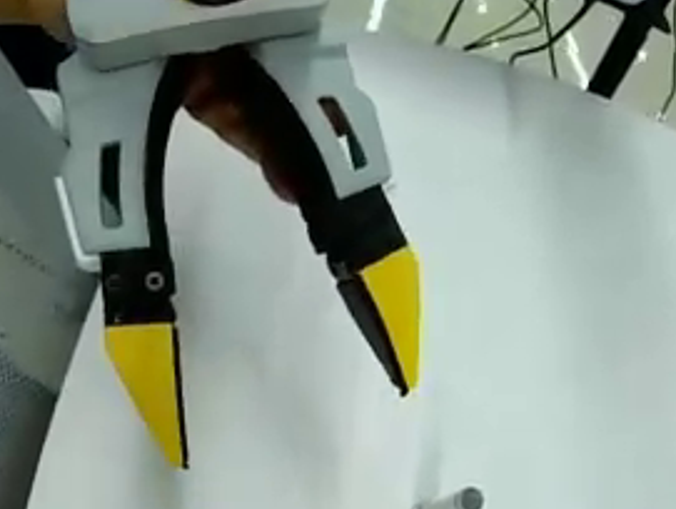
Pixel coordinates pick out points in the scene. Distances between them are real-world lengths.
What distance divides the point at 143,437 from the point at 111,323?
0.382 feet

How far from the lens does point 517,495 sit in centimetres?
24.3

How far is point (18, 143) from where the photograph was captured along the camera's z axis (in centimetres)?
24.3

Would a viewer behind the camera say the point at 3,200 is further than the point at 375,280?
Yes

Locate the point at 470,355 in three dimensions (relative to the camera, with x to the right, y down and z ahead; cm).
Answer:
(7.5, 5.5, 28.8)

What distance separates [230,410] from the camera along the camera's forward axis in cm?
24.8

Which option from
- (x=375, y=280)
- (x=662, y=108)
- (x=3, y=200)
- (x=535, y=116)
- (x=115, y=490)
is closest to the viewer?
(x=375, y=280)

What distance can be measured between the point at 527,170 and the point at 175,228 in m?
0.26

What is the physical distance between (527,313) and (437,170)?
0.12m

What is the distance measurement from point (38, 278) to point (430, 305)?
0.767 ft

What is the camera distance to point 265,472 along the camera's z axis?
0.23 m

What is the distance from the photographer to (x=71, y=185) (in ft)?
0.46

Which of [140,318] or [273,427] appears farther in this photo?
[273,427]

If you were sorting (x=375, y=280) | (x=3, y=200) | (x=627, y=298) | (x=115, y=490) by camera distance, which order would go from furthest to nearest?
(x=627, y=298), (x=3, y=200), (x=115, y=490), (x=375, y=280)

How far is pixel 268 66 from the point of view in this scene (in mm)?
164

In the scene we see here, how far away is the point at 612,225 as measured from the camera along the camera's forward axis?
378mm

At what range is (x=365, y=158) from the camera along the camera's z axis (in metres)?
0.17

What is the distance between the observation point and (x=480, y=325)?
30.1cm

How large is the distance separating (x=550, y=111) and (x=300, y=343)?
0.33 m

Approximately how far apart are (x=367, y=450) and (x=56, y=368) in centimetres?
20.1

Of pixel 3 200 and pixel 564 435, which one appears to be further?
pixel 564 435

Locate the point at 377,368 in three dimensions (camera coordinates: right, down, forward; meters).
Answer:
(0.021, 0.059, 0.274)

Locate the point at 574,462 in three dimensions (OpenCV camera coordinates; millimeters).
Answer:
(135, 110, 259)
